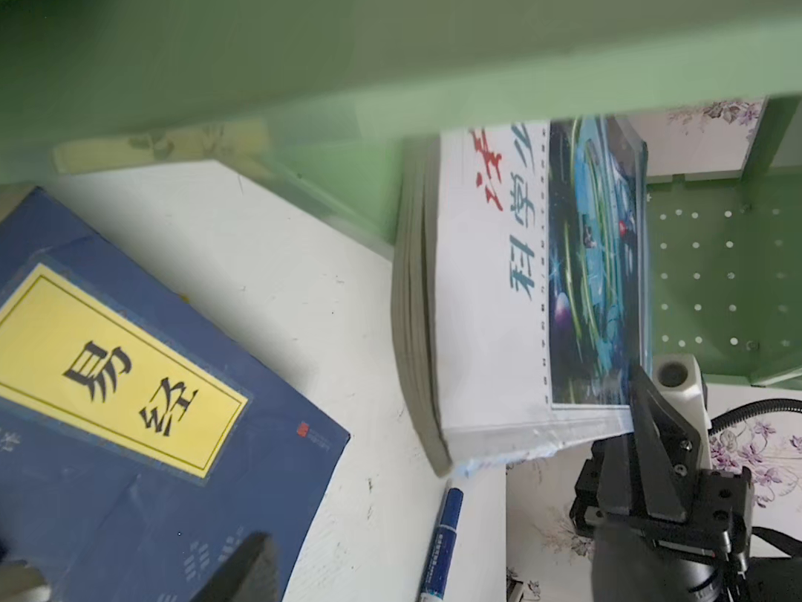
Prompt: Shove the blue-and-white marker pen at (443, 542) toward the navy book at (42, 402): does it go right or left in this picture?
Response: Left

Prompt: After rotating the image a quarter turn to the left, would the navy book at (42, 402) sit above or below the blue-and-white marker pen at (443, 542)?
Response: Below

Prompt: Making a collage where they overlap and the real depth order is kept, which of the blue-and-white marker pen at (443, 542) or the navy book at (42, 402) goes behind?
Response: The blue-and-white marker pen

